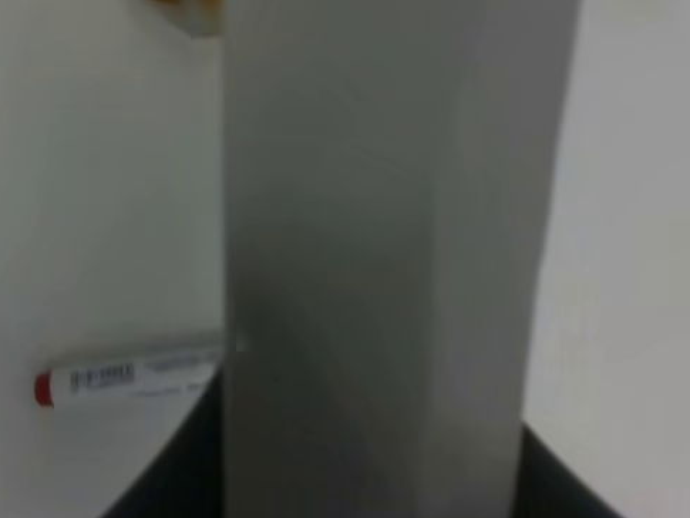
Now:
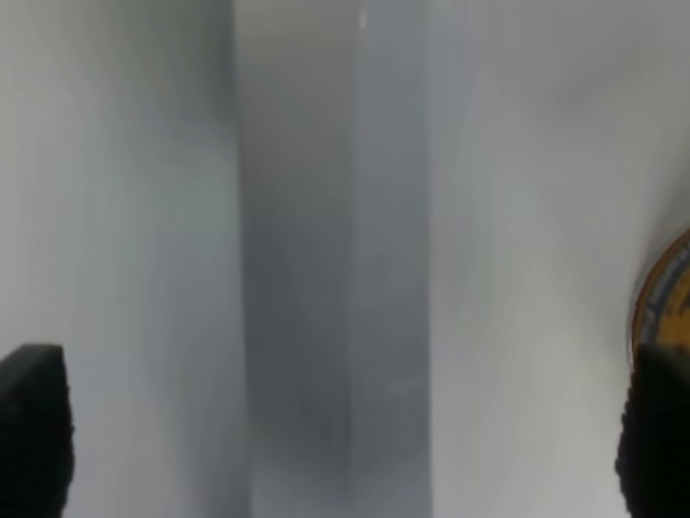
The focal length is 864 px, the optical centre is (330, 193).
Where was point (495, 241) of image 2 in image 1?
out of view
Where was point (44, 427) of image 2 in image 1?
on the gripper
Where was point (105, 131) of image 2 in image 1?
out of view
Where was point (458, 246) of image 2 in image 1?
out of view
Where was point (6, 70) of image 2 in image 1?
out of view
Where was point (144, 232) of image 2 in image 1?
out of view
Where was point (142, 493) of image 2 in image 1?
out of view
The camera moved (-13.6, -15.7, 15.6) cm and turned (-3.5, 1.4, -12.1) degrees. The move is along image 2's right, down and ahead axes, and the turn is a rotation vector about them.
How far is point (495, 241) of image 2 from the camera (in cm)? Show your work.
In image 1: out of view, so can't triangulate
Depth ≈ 19.4 cm
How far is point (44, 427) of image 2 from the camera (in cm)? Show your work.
In image 1: it moves with the camera, so can't triangulate
Depth ≈ 10.7 cm
